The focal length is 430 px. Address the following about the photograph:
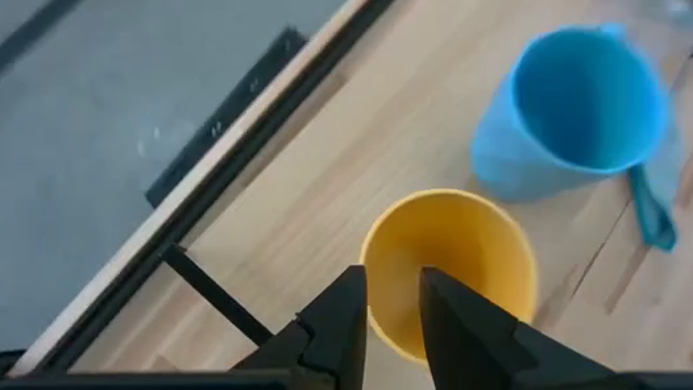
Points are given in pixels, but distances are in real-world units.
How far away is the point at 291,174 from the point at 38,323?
1153mm

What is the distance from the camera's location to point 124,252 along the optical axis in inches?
17.43

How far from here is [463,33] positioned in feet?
1.197

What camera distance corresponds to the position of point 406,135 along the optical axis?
33.4cm

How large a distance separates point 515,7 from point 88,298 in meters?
0.490

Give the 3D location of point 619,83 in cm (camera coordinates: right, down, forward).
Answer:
(16.7, -6.8, 25.8)

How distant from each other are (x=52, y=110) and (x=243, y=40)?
60.1cm

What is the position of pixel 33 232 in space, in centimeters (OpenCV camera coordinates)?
(-85.9, 10.4, 117.7)

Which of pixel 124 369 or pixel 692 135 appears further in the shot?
pixel 692 135

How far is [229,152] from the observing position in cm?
45.6

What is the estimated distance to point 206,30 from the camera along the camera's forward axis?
1.377 metres

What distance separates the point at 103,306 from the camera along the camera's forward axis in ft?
1.403

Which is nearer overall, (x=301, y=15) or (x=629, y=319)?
(x=629, y=319)

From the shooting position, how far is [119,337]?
0.420m

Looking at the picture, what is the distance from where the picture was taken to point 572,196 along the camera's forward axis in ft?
1.068

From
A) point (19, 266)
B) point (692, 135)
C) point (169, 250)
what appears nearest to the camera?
point (169, 250)

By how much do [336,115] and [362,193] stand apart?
6.6cm

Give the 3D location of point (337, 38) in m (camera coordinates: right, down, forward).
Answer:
(-0.010, -0.180, 0.498)

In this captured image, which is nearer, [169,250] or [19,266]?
[169,250]

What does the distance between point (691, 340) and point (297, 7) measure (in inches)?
53.18

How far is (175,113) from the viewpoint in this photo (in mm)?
1289

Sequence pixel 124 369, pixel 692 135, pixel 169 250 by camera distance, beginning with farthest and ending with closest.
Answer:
pixel 692 135 → pixel 124 369 → pixel 169 250

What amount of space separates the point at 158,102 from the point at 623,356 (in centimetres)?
129.5
